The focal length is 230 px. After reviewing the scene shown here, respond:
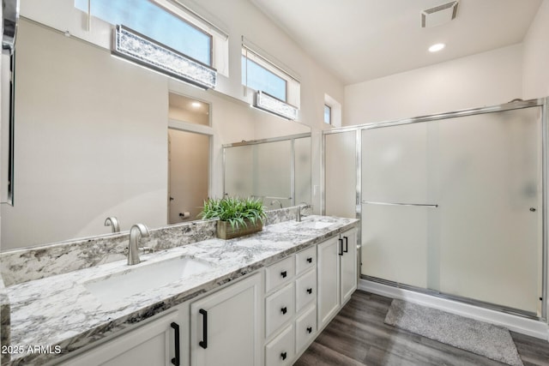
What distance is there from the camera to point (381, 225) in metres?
2.71

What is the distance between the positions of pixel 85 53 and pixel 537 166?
10.6 ft

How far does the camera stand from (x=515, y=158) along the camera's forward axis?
2.03 m

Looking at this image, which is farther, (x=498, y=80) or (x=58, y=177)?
(x=498, y=80)

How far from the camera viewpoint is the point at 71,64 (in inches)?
42.3

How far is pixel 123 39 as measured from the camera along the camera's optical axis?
1.22 m

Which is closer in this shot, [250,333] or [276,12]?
[250,333]

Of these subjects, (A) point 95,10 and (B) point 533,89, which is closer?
(A) point 95,10

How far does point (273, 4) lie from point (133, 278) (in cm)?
224

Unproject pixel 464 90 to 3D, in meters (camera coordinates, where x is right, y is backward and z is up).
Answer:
(2.27, -2.81, 1.11)

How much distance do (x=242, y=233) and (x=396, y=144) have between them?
200 cm

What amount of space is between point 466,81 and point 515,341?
105 inches

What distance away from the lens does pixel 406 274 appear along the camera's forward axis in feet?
8.36

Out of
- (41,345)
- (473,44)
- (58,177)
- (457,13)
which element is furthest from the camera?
(473,44)

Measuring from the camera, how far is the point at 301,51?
8.60ft

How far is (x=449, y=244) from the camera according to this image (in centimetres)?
233

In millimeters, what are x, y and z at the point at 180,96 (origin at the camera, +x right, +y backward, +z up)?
(-607, -1517, 560)

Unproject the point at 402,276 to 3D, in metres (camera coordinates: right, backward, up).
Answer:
(1.40, -2.57, -1.02)

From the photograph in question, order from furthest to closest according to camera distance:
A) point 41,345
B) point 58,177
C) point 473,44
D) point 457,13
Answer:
point 473,44 → point 457,13 → point 58,177 → point 41,345

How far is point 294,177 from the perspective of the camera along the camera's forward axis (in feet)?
8.64

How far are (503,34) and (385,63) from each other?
1.08 meters

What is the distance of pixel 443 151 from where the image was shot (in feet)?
7.77

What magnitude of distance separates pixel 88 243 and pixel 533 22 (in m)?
3.84
